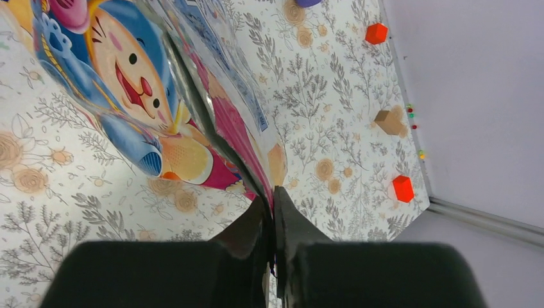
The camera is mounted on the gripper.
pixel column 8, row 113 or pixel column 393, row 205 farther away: Pixel column 393, row 205.
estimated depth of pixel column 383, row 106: 0.542 m.
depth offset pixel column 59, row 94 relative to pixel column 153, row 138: 0.113 m.
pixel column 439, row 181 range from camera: 0.644 m.
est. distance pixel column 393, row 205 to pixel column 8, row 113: 0.635 m.
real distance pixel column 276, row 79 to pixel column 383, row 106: 0.241 m.
